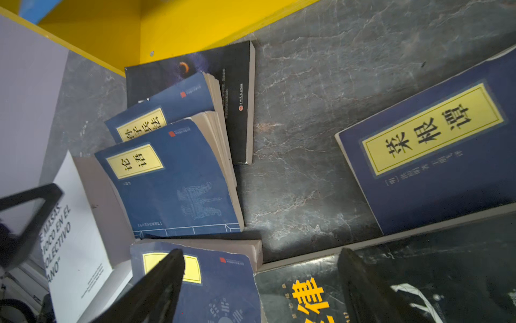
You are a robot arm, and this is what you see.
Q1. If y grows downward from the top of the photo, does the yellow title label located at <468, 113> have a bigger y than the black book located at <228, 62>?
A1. yes

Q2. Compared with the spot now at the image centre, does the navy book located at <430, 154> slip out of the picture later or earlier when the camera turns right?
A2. later

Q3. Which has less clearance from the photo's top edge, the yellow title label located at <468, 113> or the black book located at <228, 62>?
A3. the black book

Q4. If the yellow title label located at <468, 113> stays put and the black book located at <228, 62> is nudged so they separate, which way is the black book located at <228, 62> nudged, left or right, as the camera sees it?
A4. left

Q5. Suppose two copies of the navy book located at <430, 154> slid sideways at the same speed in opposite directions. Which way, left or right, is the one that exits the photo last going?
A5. left

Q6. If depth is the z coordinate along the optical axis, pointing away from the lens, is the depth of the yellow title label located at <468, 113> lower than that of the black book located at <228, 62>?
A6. yes

